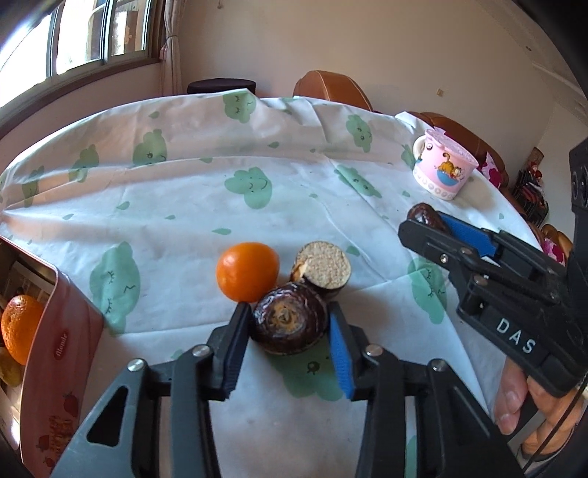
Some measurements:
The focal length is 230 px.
- Is the cut fruit seen at x=323, y=265 wider than 6 centimeters across? Return a boolean.
= False
- Camera directions only: what left/right, up/down and forward/back move takes the dark round fruit seen at x=290, y=320 to the cut fruit seen at x=323, y=265? Answer in centimetres. Count right and down and forward as positive.
= 1.9, -2.5, 2.0
